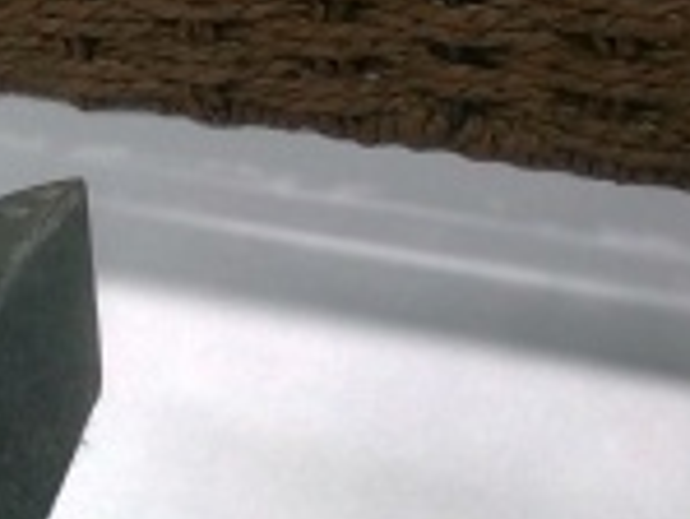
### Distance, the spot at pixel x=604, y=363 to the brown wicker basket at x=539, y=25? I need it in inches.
~2.1 in

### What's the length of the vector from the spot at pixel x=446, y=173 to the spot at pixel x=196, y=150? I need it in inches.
~1.9 in

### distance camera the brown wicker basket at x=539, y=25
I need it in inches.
~6.1 in

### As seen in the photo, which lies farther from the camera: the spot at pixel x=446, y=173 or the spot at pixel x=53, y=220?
the spot at pixel x=446, y=173

